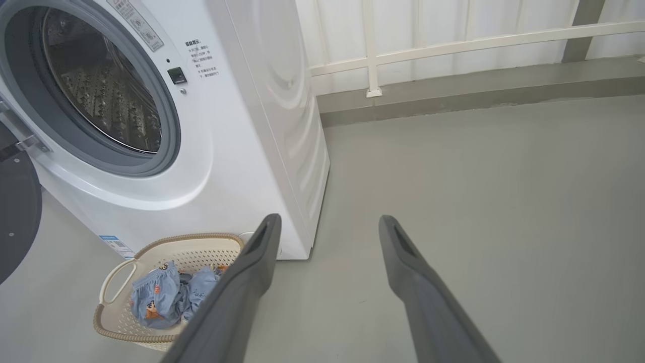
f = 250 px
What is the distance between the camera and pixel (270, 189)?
443 mm.

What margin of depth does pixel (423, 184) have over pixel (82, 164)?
221 mm.

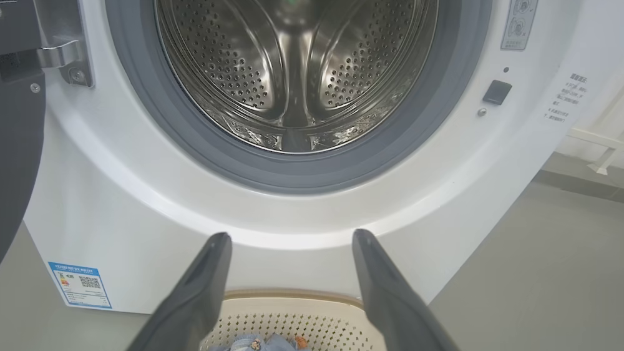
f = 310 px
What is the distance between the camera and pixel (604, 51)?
274 mm.

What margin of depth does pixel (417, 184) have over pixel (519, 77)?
67 mm.

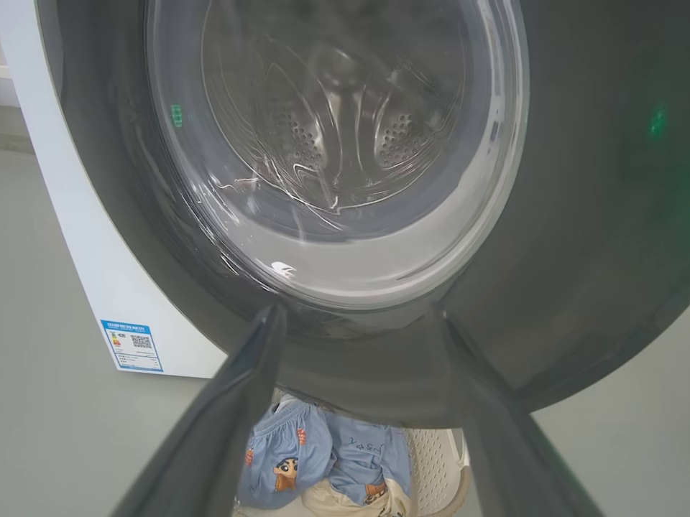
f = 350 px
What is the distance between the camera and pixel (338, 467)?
456 mm.

